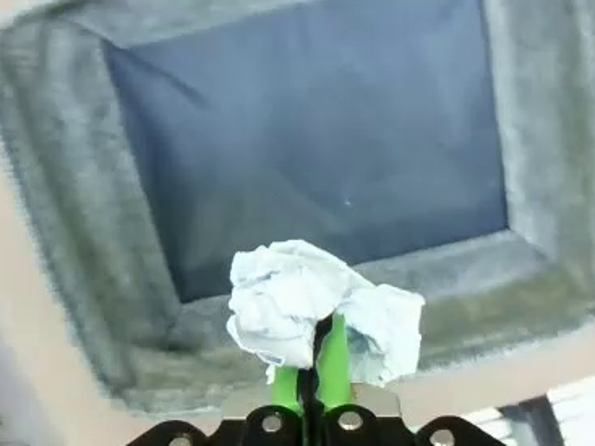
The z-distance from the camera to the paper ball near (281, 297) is 13.9 cm.
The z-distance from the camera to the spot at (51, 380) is 39.0 cm.
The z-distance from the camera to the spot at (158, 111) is 31.8 cm.
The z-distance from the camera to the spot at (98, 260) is 33.0 cm.
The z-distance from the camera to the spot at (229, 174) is 33.0 cm.
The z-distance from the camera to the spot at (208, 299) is 35.8 cm.
